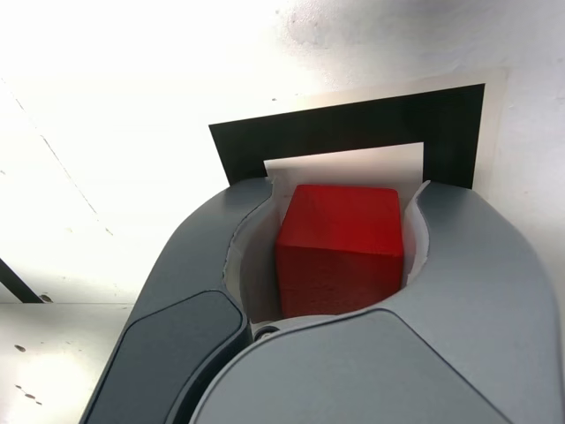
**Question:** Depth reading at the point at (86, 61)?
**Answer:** 12.7 cm

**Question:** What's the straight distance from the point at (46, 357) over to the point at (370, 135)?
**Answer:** 33.4 cm

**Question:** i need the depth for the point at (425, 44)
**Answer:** 10.6 cm

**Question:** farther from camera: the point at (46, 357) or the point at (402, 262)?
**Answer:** The point at (46, 357)

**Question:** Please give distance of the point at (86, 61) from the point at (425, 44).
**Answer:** 11.9 cm

